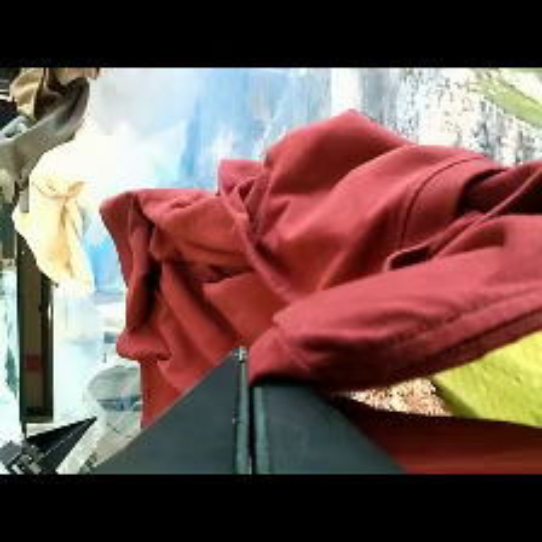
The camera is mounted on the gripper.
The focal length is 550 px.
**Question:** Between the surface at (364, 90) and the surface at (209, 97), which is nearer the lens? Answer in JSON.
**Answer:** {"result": "surface at (364, 90)"}

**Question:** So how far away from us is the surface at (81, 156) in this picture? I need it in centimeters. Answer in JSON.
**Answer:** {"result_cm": 77.6}

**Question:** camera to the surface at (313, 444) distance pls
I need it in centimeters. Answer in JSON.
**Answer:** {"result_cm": 10.6}

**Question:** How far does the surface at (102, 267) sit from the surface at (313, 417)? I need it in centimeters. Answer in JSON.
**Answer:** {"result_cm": 76.0}

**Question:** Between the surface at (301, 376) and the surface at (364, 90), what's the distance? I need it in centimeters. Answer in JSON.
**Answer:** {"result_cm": 28.8}

